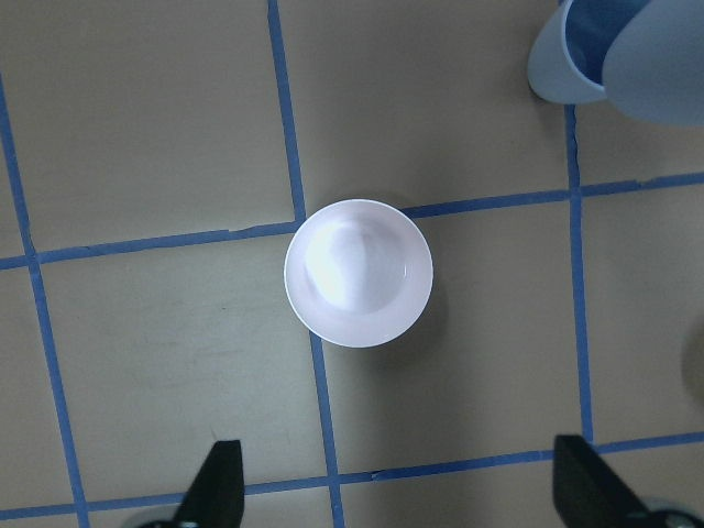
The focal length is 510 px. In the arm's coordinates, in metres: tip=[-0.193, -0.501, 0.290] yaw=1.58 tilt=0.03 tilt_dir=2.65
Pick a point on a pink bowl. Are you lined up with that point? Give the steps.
Pink bowl: at (359, 272)
Going straight down, the gripper lands at: (367, 300)
Gap right in the picture ~ -0.007 m
Gap up in the picture ~ 0.026 m
Picture right, in the arm's axes = (cos(yaw), sin(yaw)) = (cos(1.58), sin(1.58)) = (-0.009, 1.000)
Picture up, in the arm's axes = (-sin(yaw), cos(yaw)) = (-1.000, -0.009)
Move = gap right * picture right + gap up * picture up = -0.007 * (-0.009, 1.000) + 0.026 * (-1.000, -0.009) = (-0.026, -0.007) m
Goal = tip + move = (-0.193, -0.501) + (-0.026, -0.007) = (-0.219, -0.508) m
Distance to move = sqrt((-0.026)**2 + (-0.007)**2) = 0.027 m
Lined up (within 0.02 m)? 0.027 >= 0.02, so no
